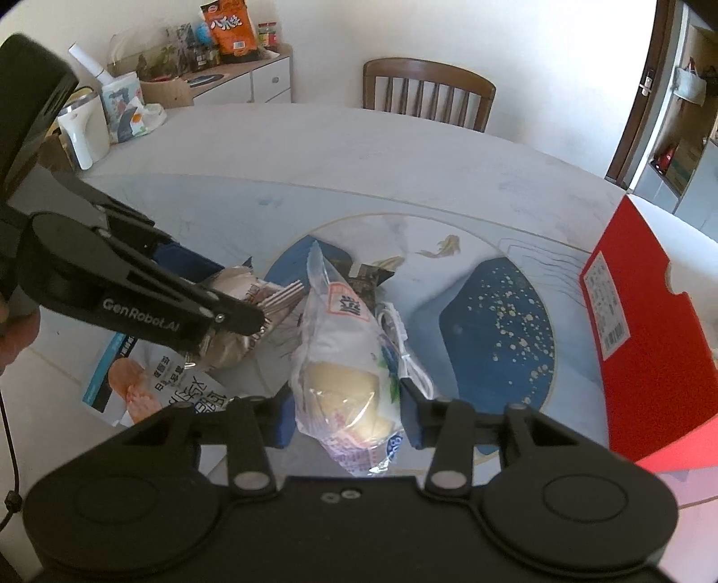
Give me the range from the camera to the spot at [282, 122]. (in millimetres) Roughly 497 millimetres.
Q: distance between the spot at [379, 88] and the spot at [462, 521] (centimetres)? Roughly 125.9 centimetres.
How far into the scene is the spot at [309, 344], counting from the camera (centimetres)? Roughly 12.0 centimetres.
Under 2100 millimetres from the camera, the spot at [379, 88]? Yep.
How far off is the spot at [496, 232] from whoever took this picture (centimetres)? Roughly 32.8 centimetres.
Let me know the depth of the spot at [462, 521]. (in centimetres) Roughly 4.6 centimetres.
